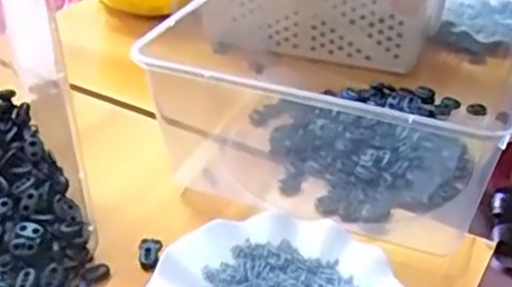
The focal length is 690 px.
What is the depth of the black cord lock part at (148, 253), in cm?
55.5
